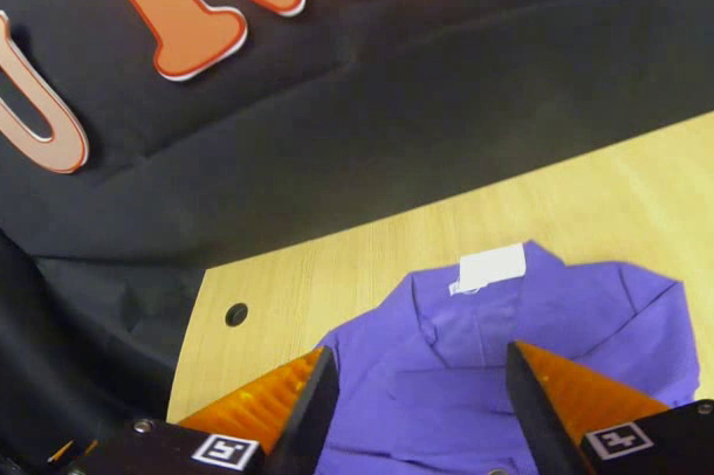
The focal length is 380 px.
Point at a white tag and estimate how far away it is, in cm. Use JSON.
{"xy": [495, 264], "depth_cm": 46.6}
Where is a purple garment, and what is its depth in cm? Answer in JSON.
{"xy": [438, 434], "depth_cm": 30.0}
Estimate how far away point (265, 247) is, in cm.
64.5
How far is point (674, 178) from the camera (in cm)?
45.4
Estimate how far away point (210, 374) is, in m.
0.480
